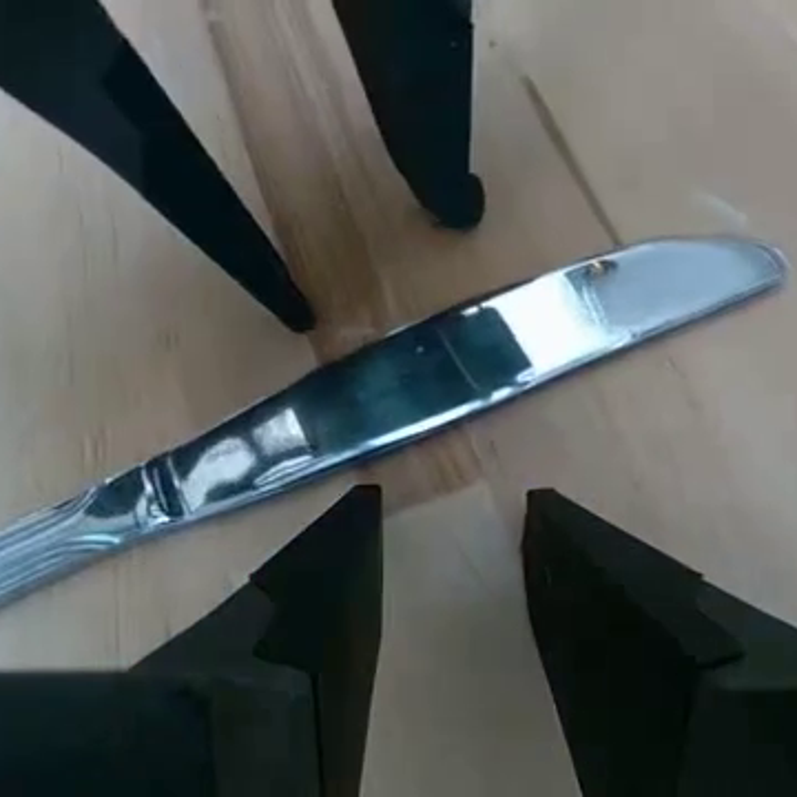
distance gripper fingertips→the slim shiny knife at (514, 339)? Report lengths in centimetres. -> about 3.1 cm
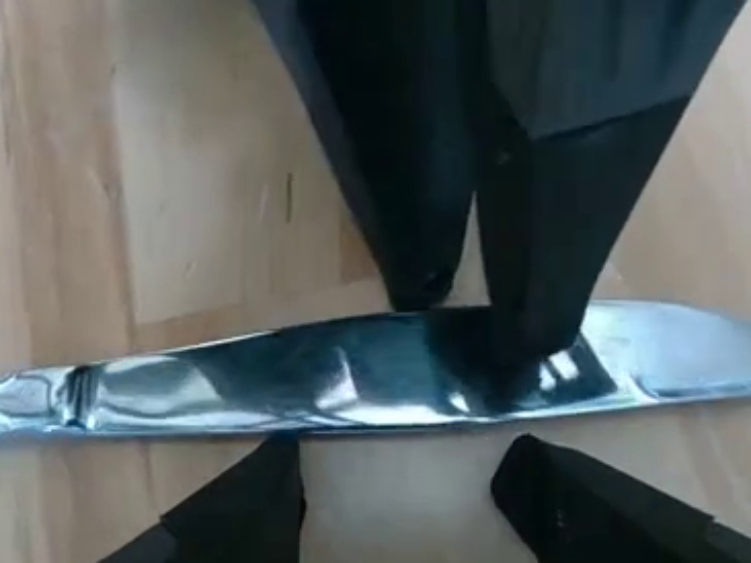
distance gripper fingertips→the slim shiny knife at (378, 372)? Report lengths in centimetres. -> about 1.8 cm
